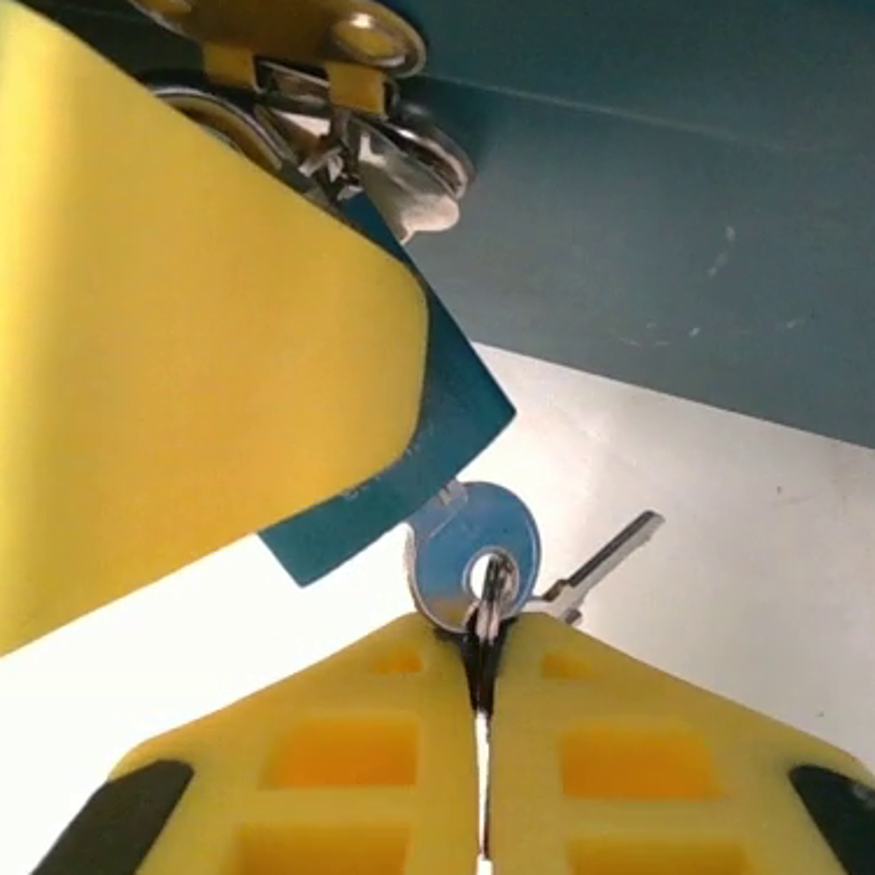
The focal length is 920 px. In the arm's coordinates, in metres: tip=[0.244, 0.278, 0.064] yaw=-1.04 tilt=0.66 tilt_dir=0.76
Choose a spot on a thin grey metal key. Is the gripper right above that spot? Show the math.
Thin grey metal key: pixel (480, 543)
Where the gripper would land: (543, 606)
Offset right in the image ≈ 0.001 m
Offset up in the image ≈ 0.013 m
Image right, in the arm's axes = (cos(yaw), sin(yaw)) = (cos(-1.04), sin(-1.04)) = (0.506, -0.862)
Image up, in the arm's axes = (-sin(yaw), cos(yaw)) = (0.862, 0.506)
Move = offset right × image right + offset up × image up = 0.001 × (0.506, -0.862) + 0.013 × (0.862, 0.506) = (0.012, 0.006) m
New position = tip + move = (0.244, 0.278) + (0.012, 0.006) = (0.256, 0.284) m
Length of the move = √(0.012² + 0.006²) = 0.013 m
Lined up (within 0.02 m)? 0.013 < 0.02, so yes
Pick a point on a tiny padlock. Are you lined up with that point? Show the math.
Tiny padlock: pixel (417, 443)
Where the gripper would land: (543, 606)
Offset right in the image ≈ -0.003 m
Offset up in the image ≈ 0.023 m
Image right, in the arm's axes = (cos(yaw), sin(yaw)) = (cos(-1.04), sin(-1.04)) = (0.506, -0.862)
Image up, in the arm's axes = (-sin(yaw), cos(yaw)) = (0.862, 0.506)
Move = offset right × image right + offset up × image up = -0.003 × (0.506, -0.862) + 0.023 × (0.862, 0.506) = (0.018, 0.014) m
New position = tip + move = (0.244, 0.278) + (0.018, 0.014) = (0.262, 0.292) m
Length of the move = √(0.018² + 0.014²) = 0.023 m
Lined up (within 0.02 m)? 0.023 ≥ 0.02, so no
